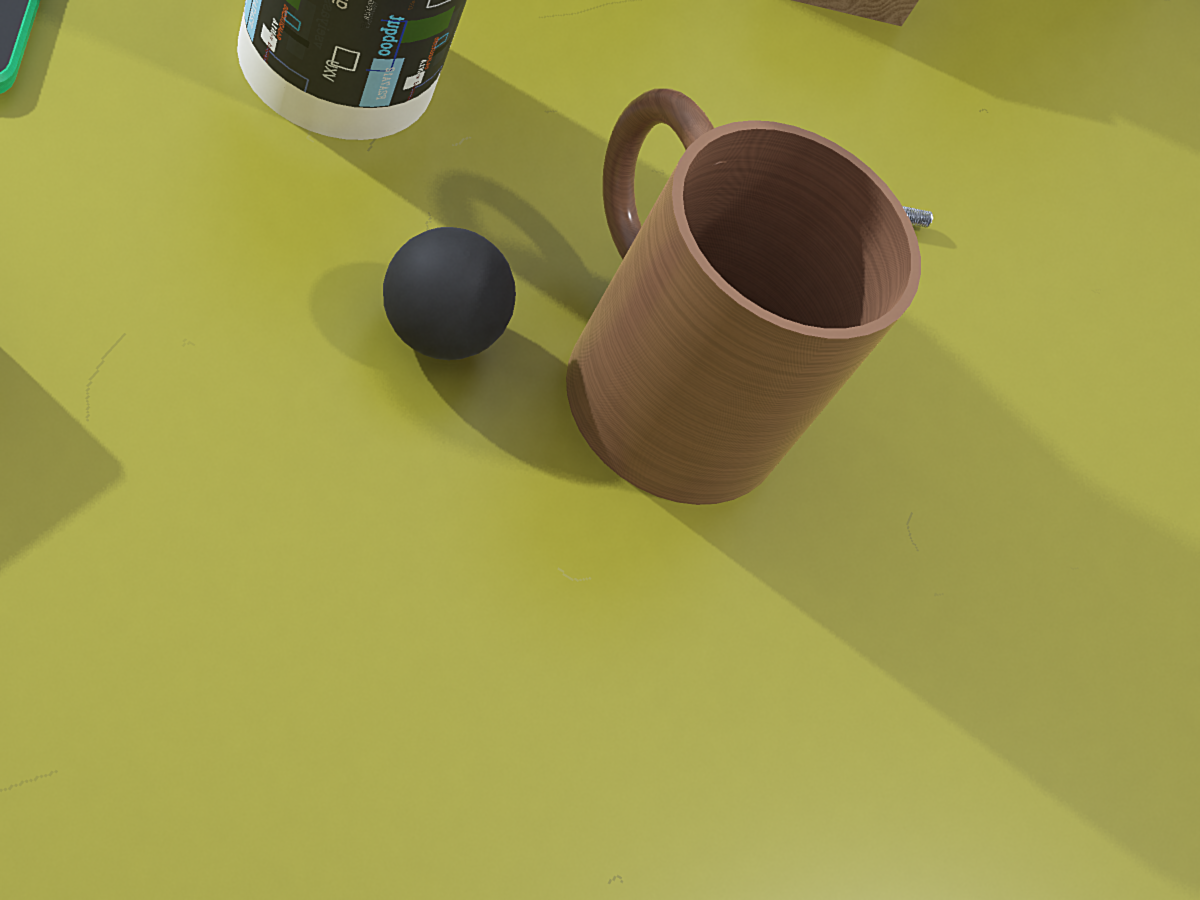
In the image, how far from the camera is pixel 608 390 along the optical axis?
0.462 metres

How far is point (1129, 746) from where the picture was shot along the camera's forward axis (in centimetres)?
48.9

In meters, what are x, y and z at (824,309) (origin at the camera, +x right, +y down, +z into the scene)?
(0.067, -0.042, 0.480)

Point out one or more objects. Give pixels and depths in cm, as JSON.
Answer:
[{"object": "mug", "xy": [701, 348], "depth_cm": 42.5}]

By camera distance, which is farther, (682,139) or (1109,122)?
(1109,122)

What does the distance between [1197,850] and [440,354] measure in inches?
10.47

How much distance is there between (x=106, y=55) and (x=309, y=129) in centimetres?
6.5

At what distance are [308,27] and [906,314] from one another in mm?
220

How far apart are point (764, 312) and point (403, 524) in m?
0.116

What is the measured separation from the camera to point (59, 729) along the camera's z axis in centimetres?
38.5

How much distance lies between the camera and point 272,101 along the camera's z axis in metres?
0.503

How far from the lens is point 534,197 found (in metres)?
0.523

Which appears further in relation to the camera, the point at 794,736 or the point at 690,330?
the point at 794,736

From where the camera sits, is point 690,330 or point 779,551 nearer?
point 690,330

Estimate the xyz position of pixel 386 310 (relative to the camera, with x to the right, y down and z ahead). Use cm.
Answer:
(-6.1, -4.0, 46.2)

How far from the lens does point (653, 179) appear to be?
54.5 centimetres

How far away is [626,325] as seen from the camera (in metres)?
0.446

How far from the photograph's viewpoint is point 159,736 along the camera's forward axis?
39.3 cm
